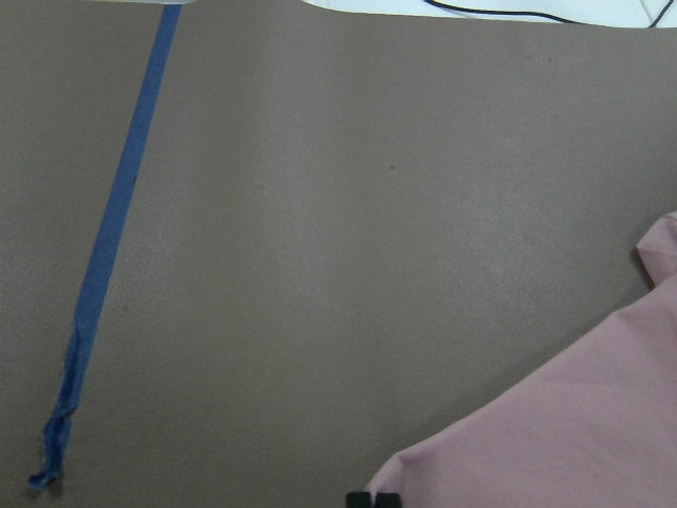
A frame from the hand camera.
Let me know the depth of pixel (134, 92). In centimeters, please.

around 24.8 centimeters

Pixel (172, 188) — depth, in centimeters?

around 21.9 centimeters

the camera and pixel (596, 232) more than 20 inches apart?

no

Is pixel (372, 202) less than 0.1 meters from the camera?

no

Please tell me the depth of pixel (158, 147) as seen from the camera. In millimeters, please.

around 231 millimeters

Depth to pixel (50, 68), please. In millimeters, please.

around 253 millimeters

